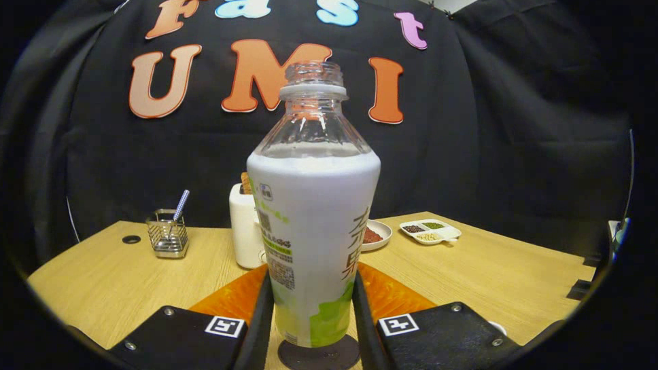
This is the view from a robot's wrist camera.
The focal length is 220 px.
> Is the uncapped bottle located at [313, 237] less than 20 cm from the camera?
yes
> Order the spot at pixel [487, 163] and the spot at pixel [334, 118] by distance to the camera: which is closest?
the spot at pixel [334, 118]
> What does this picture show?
A gripper's view of a bottle with a white and green label above a wooden table, with small containers and dishes in front of a black curtain decorated with colorful letters.
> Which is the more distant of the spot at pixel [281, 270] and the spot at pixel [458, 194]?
the spot at pixel [458, 194]
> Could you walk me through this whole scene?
A clear-topped bottle with a white and green label stands upright between two black gripper fingers, over a light wooden table. Behind it are a wire basket holding a pen-like item, a white container, and dishes with small portions of food or seasonings. A black cloth backdrop with colorful cutout letters hangs at the back.
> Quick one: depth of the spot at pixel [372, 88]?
roughly 70.9 cm
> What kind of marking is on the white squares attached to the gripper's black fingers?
Black, blocky square-code markers
